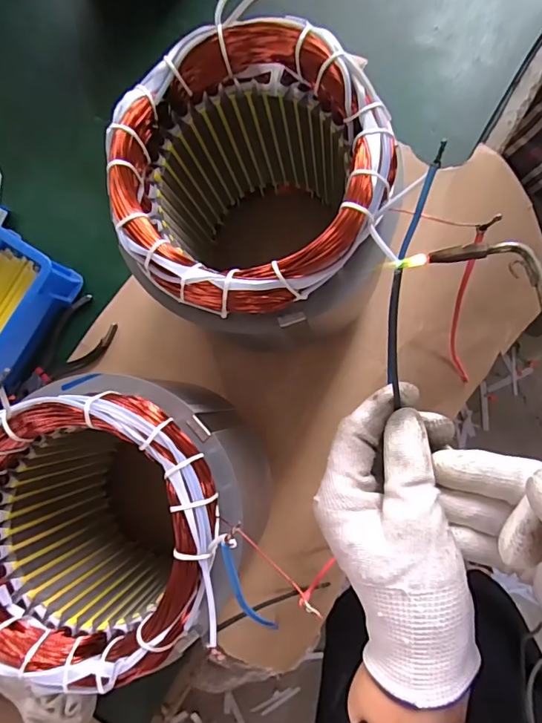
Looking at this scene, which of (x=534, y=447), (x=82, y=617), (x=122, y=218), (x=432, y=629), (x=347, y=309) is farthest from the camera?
(x=534, y=447)

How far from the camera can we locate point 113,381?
10.20 inches

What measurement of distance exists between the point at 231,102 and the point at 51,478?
24.7 cm

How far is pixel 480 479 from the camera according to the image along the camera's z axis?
21.2 cm

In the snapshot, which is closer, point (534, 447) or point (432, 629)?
point (432, 629)

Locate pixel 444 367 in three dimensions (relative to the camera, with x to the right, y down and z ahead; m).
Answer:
(0.148, 0.005, 0.404)

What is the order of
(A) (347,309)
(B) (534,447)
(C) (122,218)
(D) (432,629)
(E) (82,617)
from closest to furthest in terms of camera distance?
(D) (432,629)
(C) (122,218)
(E) (82,617)
(A) (347,309)
(B) (534,447)

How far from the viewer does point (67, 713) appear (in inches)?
13.47

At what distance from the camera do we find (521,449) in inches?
43.66

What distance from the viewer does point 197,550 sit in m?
0.21

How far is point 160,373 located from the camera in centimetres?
39.7

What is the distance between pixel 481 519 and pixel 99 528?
258 mm

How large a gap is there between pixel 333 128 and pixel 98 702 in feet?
1.43

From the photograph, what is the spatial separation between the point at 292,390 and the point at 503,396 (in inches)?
35.63

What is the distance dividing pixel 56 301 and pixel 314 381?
0.22 m

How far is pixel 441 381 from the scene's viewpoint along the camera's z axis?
0.41m

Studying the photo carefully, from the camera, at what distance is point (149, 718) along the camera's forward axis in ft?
1.23

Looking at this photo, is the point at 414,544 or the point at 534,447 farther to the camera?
the point at 534,447

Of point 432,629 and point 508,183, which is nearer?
point 432,629

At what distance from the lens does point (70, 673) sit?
22.0 cm

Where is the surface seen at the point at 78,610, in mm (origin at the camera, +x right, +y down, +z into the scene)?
(-106, 137, 261)

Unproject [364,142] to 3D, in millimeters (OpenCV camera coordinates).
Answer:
(43, -100, 217)

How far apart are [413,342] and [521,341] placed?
85.8cm
